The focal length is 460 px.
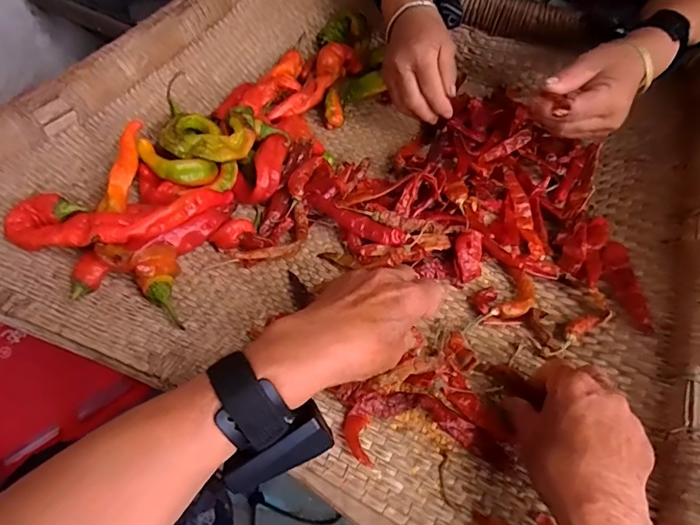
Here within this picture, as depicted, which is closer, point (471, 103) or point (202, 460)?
point (202, 460)

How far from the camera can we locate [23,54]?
0.797 meters

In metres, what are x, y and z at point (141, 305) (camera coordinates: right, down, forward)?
(-0.172, 0.036, 0.383)

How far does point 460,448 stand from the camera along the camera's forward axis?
34.3cm

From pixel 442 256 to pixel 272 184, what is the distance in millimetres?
181

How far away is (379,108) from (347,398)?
1.277ft

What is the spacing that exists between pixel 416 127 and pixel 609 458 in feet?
1.373

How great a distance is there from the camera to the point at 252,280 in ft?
1.390

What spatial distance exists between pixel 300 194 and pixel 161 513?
0.294 m

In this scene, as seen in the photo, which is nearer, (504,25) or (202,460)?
(202,460)

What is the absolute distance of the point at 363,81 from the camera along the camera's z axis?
1.960 ft

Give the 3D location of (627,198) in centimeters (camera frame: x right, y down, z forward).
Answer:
(29.0, -6.7, 48.3)

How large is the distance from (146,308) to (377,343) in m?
0.206

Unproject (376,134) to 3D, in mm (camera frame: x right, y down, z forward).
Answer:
(32, -154, 555)

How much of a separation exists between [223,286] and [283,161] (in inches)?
5.65

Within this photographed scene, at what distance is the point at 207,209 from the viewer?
0.416 m

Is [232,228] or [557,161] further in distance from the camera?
[557,161]

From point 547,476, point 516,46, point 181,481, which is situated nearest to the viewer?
point 181,481

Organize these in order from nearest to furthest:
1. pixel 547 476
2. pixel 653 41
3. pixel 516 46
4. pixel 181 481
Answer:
pixel 181 481, pixel 547 476, pixel 653 41, pixel 516 46

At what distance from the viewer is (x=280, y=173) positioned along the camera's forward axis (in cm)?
46.3

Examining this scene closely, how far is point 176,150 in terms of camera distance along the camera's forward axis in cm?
42.1

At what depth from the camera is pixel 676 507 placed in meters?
0.297

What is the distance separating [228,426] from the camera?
251 millimetres
